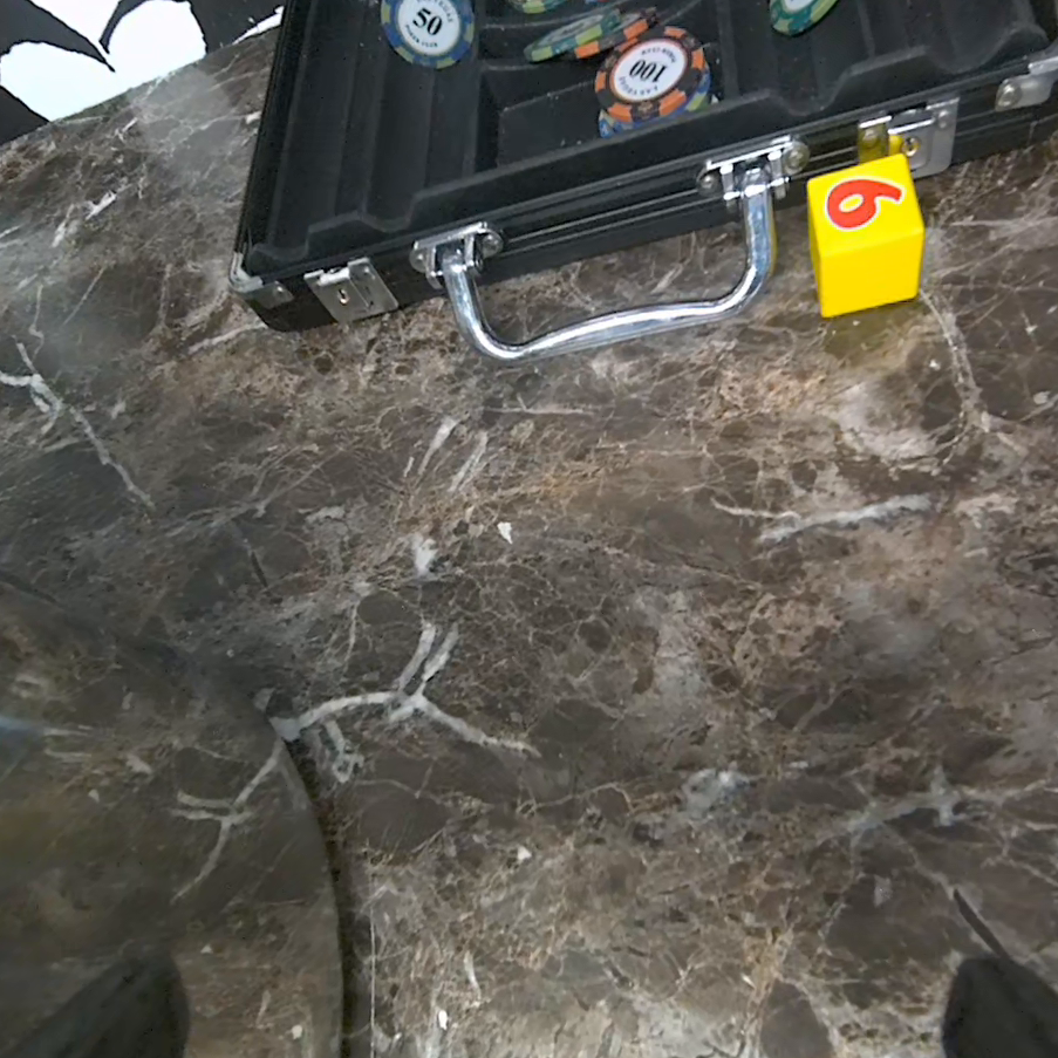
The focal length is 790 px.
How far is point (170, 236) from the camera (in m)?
0.375
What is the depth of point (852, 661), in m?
0.209
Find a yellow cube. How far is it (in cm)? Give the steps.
Pixel: (865, 214)
Opposite edges: (811, 247), (923, 222)
Size in the image = √((923 - 811)² + (247 - 222)²) = 115 px
Real size ≈ 3.0 cm
Distance = focal length × real size / size in the image = 790 × 3.0 / 115 = 20.6 cm
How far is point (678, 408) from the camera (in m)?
0.252
